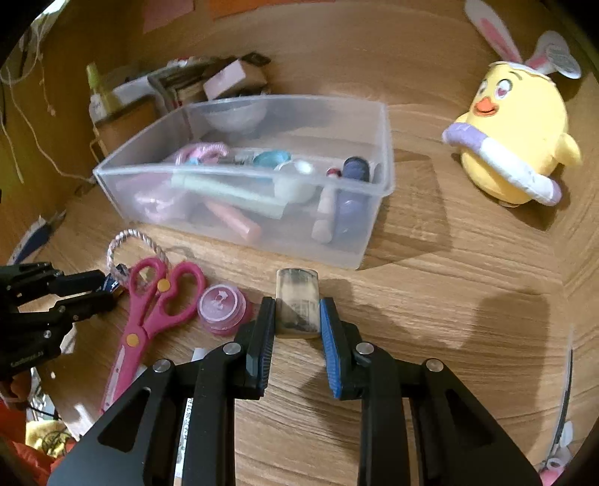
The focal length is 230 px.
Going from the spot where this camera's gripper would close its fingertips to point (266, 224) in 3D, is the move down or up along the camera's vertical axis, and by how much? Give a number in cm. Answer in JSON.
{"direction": "up", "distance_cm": 5.2}

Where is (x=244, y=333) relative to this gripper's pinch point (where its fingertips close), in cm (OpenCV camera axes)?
(-2.2, -0.1, -3.9)

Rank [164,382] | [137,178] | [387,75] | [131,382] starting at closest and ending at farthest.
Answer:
[164,382] → [131,382] → [137,178] → [387,75]

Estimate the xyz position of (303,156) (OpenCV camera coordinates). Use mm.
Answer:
(10, -110, 261)

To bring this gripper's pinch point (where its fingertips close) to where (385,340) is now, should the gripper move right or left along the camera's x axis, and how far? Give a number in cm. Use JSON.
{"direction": "right", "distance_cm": 5.3}

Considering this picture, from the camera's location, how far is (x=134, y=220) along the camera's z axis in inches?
8.47

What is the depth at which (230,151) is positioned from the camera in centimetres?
23.9

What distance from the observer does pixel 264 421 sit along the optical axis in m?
0.10

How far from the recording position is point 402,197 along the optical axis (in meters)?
0.20

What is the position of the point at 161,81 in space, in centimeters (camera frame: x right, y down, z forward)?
(-18.6, -23.4, 21.9)

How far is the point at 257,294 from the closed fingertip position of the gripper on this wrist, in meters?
0.04

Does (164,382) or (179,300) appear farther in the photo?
(179,300)

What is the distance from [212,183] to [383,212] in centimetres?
14.4

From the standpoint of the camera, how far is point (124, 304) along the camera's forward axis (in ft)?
0.49

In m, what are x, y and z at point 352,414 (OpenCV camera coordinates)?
(0.031, 0.090, 0.099)

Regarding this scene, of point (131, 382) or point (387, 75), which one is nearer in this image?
point (131, 382)

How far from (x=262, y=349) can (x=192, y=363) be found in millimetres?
28

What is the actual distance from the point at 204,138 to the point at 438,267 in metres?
0.32

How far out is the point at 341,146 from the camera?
0.789 feet

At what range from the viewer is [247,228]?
15.9 cm

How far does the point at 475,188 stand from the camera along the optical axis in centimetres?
21.2

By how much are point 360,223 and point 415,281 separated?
2.66 inches

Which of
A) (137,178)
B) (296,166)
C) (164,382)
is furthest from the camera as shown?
(296,166)

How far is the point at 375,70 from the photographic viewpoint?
241mm

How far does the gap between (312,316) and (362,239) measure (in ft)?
0.18

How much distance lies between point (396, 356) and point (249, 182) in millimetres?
132

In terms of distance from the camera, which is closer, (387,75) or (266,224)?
(266,224)
